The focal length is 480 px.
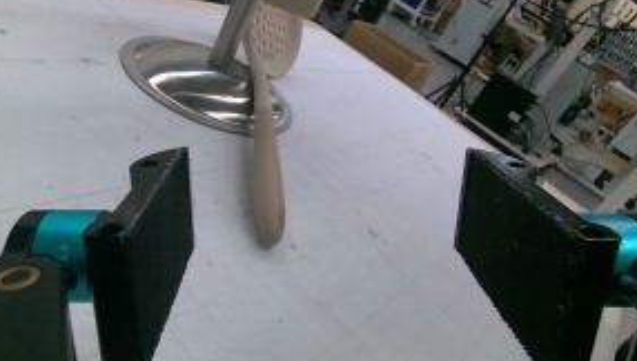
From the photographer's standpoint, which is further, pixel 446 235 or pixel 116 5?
pixel 116 5

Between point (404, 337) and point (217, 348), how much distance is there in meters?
0.107

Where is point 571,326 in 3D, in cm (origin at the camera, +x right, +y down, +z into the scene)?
(3.8, 2.2, 7.7)

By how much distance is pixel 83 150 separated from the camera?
0.813 ft

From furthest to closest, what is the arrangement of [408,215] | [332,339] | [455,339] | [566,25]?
[566,25] > [408,215] > [455,339] > [332,339]

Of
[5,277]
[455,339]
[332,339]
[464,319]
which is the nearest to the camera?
[5,277]

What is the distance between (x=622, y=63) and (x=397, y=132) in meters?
3.443

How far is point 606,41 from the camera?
3.306 m

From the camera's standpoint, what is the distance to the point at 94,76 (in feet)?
1.029

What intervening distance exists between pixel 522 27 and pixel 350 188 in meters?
3.871

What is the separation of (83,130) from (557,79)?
11.796ft

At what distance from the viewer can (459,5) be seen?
4.578m

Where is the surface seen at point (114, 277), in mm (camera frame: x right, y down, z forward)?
(-29, 14, 68)

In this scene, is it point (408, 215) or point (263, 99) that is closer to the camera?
point (263, 99)

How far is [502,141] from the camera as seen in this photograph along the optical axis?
3.137 metres

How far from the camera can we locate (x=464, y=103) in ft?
10.711

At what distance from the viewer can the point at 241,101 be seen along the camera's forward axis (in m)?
0.373

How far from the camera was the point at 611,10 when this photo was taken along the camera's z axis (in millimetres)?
3361

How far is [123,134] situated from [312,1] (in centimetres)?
19.3

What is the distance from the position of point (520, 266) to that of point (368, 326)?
0.174 m

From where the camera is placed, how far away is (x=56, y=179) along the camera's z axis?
0.727ft

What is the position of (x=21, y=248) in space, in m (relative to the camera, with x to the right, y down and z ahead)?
(-0.046, 0.011, 0.071)

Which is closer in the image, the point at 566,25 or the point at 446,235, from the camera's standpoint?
the point at 446,235
